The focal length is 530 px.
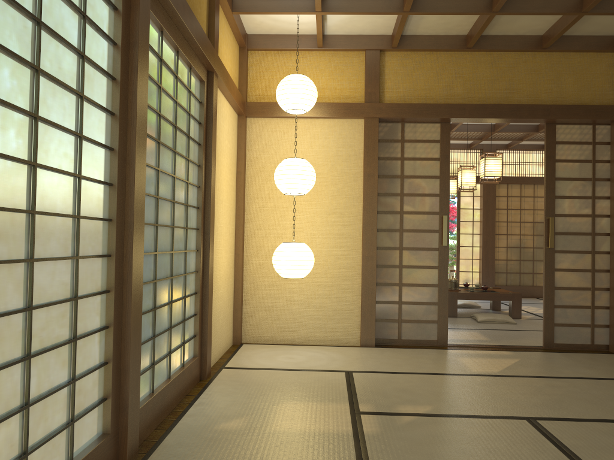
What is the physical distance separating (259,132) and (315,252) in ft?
4.29

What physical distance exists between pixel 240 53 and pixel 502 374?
3.73 meters

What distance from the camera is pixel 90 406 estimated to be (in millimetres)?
2101

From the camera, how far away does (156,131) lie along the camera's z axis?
9.28 ft

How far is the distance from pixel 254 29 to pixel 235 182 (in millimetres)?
1488

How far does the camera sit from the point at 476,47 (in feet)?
16.9

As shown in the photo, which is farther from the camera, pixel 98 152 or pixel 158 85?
pixel 158 85

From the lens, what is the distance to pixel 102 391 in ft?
7.26

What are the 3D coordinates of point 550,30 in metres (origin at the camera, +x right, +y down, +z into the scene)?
(2.25, -1.85, 4.92)

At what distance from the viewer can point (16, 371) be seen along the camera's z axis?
5.22 feet

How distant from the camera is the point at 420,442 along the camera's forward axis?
2.66 metres

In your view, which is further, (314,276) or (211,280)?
(314,276)

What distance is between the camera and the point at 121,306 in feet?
7.60

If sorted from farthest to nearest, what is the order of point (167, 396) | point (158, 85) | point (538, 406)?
point (538, 406) → point (167, 396) → point (158, 85)

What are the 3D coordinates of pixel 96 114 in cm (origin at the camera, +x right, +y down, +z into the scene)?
(-83, -46, 211)

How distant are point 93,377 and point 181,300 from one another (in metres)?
1.28

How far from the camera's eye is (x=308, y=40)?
205 inches

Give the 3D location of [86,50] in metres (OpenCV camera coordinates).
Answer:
(-0.83, -0.68, 2.00)

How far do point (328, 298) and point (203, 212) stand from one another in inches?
73.8

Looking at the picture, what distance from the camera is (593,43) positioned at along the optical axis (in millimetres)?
5094

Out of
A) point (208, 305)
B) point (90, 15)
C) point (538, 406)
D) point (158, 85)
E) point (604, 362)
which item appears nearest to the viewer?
point (90, 15)

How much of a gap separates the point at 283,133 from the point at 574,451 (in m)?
3.70

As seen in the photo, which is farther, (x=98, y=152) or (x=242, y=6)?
(x=242, y=6)
